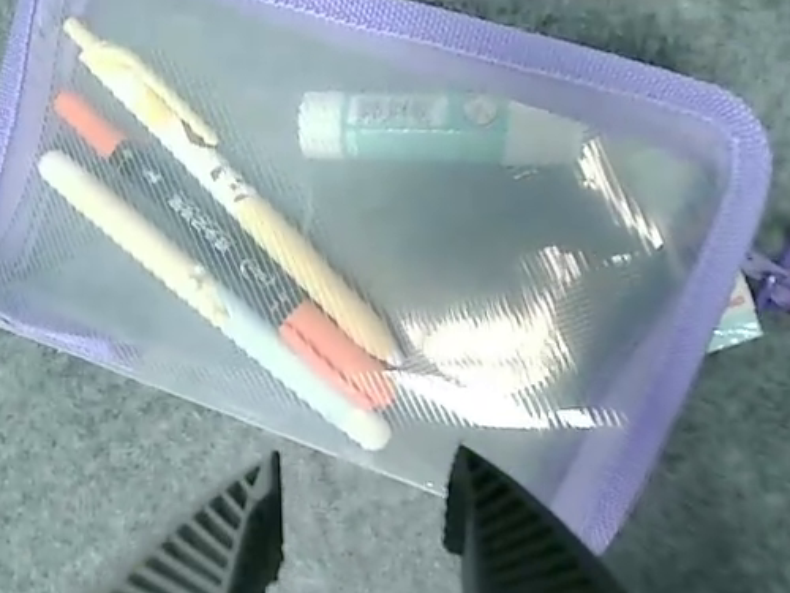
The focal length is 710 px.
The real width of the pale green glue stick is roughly 0.8 inches.
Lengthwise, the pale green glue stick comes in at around 3.5 inches.
